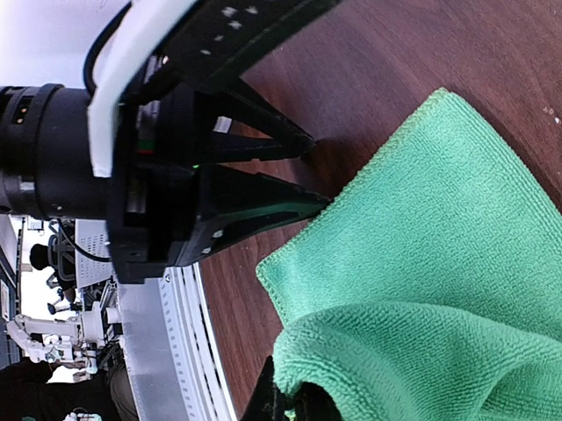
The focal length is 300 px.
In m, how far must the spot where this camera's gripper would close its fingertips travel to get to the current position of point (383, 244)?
0.065

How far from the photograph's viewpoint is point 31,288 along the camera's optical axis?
75.94 inches

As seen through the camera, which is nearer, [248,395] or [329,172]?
[329,172]

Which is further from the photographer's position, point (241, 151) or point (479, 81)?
point (241, 151)

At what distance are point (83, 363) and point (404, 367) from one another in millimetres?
959

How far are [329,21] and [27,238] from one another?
3.125 m

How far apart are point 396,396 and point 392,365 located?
0.010m

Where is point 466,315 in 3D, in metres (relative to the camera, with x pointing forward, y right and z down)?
(0.082, 0.060, 0.035)

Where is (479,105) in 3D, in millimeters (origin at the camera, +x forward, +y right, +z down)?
(98, 79, -42)

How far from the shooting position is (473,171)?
95 millimetres

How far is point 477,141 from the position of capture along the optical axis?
94mm

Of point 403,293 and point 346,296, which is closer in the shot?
point 403,293

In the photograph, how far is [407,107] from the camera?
12.5cm

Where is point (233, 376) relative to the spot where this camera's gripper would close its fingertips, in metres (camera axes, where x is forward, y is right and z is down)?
(0.131, -0.046, 0.089)

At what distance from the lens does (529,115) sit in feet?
0.270

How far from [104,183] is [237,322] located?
161 millimetres

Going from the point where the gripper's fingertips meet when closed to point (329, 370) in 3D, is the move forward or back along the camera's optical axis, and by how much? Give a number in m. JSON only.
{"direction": "back", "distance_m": 0.026}

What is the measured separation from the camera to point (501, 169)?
0.086m

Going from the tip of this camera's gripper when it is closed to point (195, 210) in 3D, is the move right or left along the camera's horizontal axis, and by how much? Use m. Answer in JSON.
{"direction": "left", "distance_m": 0.032}

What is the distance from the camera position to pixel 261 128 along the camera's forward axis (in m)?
0.144

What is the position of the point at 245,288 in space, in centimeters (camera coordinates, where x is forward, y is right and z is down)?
(21.4, -3.0, 5.9)

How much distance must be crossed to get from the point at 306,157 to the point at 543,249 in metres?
0.132

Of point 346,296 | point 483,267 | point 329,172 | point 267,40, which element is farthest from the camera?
point 329,172

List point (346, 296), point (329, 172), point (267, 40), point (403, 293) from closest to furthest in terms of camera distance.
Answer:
point (267, 40) → point (403, 293) → point (346, 296) → point (329, 172)

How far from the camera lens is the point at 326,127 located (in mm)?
162

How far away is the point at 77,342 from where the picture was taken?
71.6cm

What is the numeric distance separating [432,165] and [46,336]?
1103mm
